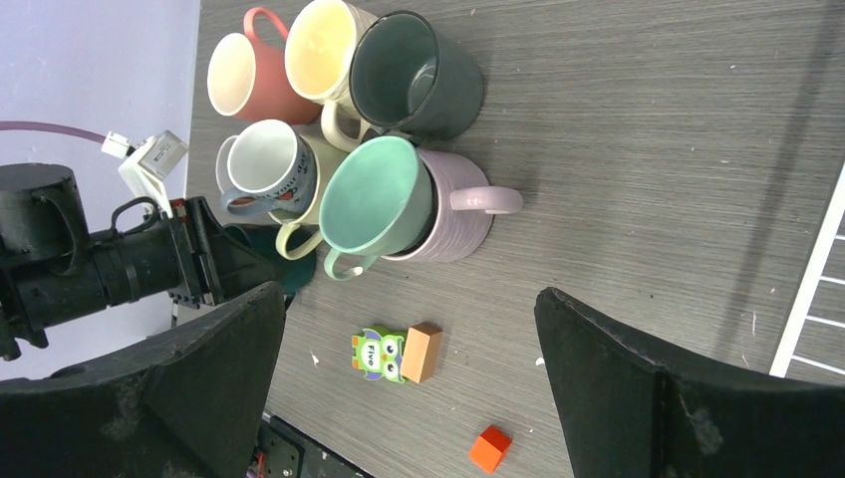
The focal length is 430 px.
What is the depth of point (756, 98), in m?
0.283
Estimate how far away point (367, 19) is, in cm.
37.3
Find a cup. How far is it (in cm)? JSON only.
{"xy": [253, 95], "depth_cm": 41.7}
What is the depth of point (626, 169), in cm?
32.8
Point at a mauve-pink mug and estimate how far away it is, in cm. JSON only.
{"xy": [470, 199], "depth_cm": 31.7}
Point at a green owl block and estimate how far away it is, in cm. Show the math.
Position in the image: (377, 344)
Endpoints: (378, 378), (379, 325)
Apparent span = √((379 - 378)² + (378 - 325)²) = 53 px
Real span ≈ 5.4 cm
Distance from the camera = focal length · real span / apparent span = 430 · 5.4 / 53 = 43.8 cm
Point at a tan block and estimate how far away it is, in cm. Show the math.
Position in the image: (423, 338)
Endpoints: (413, 381), (427, 323)
Apparent span = √((427 - 413)² + (381 - 323)²) = 60 px
Real span ≈ 5.7 cm
Distance from the camera = focal length · real span / apparent span = 430 · 5.7 / 60 = 40.9 cm
